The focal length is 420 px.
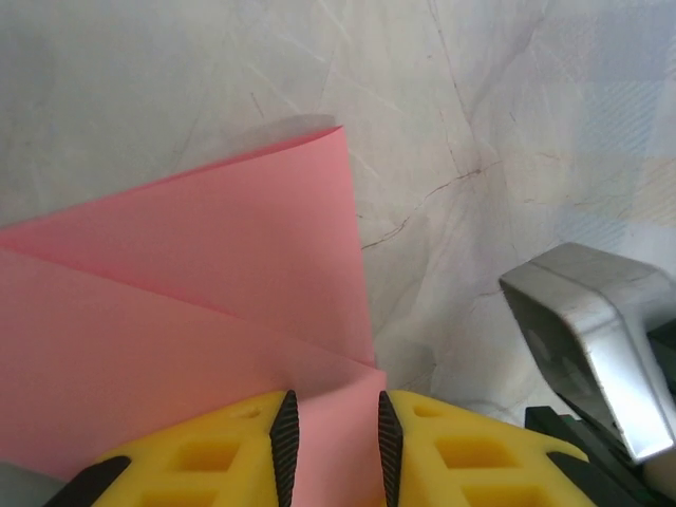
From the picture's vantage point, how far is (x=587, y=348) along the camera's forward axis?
0.08m

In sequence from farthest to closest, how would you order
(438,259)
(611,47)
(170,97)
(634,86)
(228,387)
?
(634,86), (611,47), (438,259), (228,387), (170,97)

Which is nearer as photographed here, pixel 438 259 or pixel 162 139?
pixel 162 139

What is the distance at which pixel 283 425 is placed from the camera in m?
0.08

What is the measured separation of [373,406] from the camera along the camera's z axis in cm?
11.6

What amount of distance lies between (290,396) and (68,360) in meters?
0.04

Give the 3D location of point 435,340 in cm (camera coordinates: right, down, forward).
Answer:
(3.3, 2.7, 13.3)

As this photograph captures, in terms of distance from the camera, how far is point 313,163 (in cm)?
8.2

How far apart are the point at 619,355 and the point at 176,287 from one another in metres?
0.09

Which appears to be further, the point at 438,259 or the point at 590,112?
the point at 590,112

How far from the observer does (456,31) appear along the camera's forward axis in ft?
0.33

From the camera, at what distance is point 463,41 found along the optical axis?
104mm

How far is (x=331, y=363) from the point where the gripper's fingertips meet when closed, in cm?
1.2

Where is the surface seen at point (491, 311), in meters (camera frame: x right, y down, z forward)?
(0.060, 0.021, 0.156)

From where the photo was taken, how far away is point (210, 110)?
0.07 metres

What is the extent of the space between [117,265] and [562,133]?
16.4 cm

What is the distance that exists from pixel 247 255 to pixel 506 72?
0.10 m

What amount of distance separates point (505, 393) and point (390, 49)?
161mm

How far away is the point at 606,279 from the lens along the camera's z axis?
91 millimetres

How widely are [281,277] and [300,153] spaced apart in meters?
0.03

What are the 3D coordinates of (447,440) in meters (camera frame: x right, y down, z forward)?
(0.019, 0.031, 0.070)

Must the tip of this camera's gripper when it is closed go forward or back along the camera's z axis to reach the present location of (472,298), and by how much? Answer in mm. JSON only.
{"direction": "forward", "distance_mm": 50}

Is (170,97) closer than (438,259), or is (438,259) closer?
(170,97)

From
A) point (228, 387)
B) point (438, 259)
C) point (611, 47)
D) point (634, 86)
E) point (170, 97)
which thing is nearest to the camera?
point (170, 97)

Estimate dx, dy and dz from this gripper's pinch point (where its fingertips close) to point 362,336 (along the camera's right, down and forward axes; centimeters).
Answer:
(0.7, -1.4, 1.4)

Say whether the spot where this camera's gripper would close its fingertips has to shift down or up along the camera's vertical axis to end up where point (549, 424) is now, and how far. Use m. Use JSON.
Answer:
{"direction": "down", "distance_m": 0.021}

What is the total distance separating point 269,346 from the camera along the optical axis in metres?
0.09
